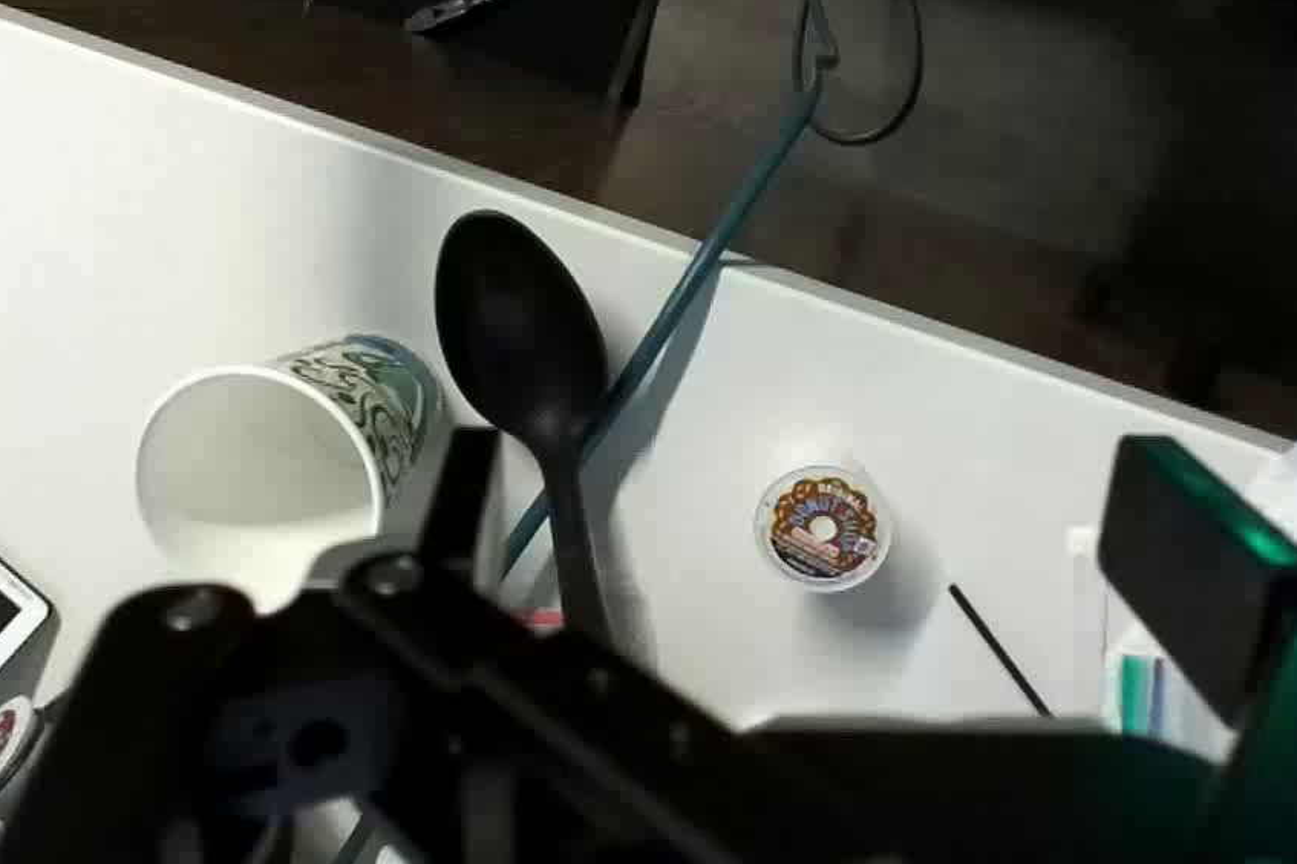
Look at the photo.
From the image, the width of the coffee pod is estimated at 0.045 metres.
The black spoon sits 0.417 metres from the camera.
